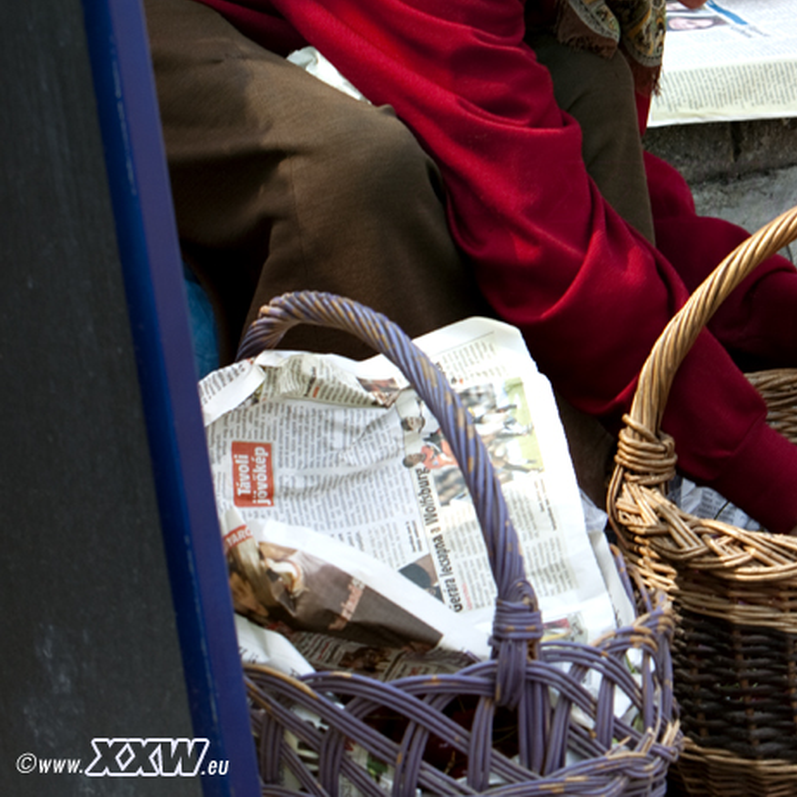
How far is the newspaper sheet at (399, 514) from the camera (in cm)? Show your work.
Endpoints: (229, 582), (604, 513)
True size: about 24.3 cm
Size in pixels = sqrt((604 - 229)^2 + (582 - 513)^2) = 381 px
Focal length: about 6150 px
Distance from the camera = focal length * true size / size in pixels = 6150 * 24.3 / 381 = 392.2 cm
